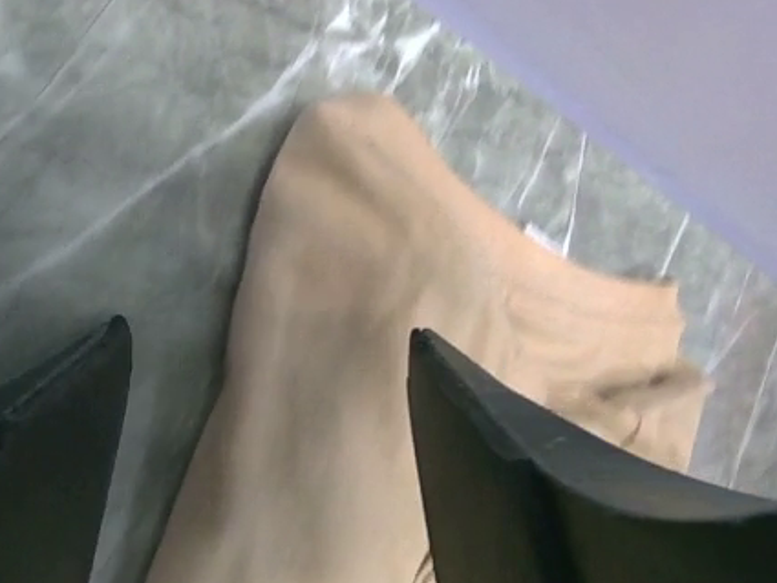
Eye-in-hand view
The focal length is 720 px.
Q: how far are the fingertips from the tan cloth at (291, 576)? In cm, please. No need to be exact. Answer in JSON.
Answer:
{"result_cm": 8}
